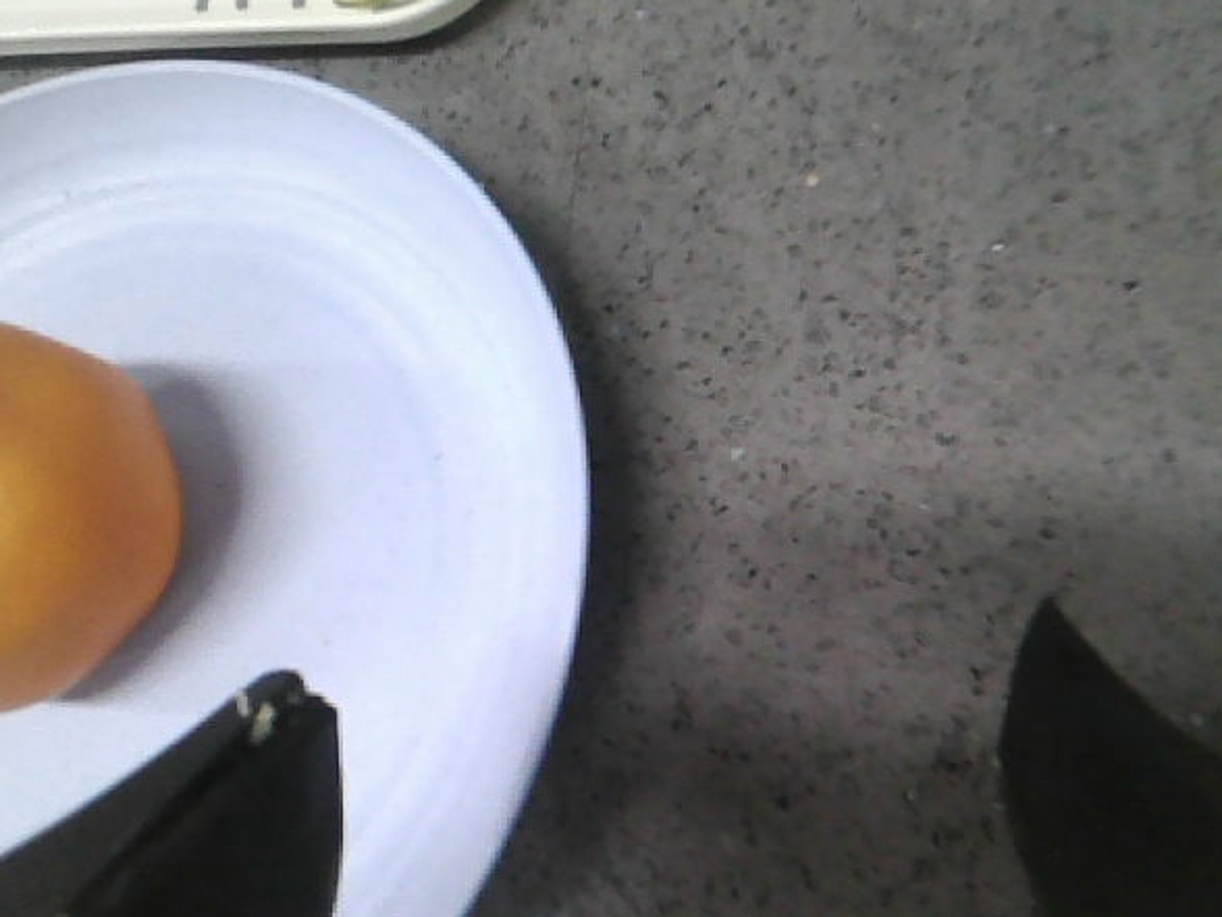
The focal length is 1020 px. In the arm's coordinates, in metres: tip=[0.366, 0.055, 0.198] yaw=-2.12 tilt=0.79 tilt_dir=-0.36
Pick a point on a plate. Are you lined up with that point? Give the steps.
Plate: pixel (331, 319)
Spot straight below the gripper: (748, 797)
Error right in the picture ≈ -0.087 m
Error up in the picture ≈ 0.104 m
Picture right, in the arm's axes = (cos(yaw), sin(yaw)) = (cos(-2.12), sin(-2.12)) = (-0.522, -0.853)
Picture up, in the arm's axes = (-sin(yaw), cos(yaw)) = (0.853, -0.522)
Move = error right × picture right + error up × picture up = -0.087 × (-0.522, -0.853) + 0.104 × (0.853, -0.522) = (0.134, 0.020) m
New position = tip + move = (0.366, 0.055) + (0.134, 0.020) = (0.500, 0.075) m
Length of the move = √(0.134² + 0.020²) = 0.135 m
Lined up (within 0.02 m)? 0.135 ≥ 0.02, so no
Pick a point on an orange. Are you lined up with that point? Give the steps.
Orange: pixel (82, 491)
Spot straight below the gripper: (748, 797)
Error right in the picture ≈ -0.110 m
Error up in the picture ≈ 0.051 m
Picture right, in the arm's axes = (cos(yaw), sin(yaw)) = (cos(-2.12), sin(-2.12)) = (-0.522, -0.853)
Picture up, in the arm's axes = (-sin(yaw), cos(yaw)) = (0.853, -0.522)
Move = error right × picture right + error up × picture up = -0.110 × (-0.522, -0.853) + 0.051 × (0.853, -0.522) = (0.101, 0.067) m
New position = tip + move = (0.366, 0.055) + (0.101, 0.067) = (0.467, 0.122) m
Length of the move = √(0.101² + 0.067²) = 0.121 m
Lined up (within 0.02 m)? 0.121 ≥ 0.02, so no
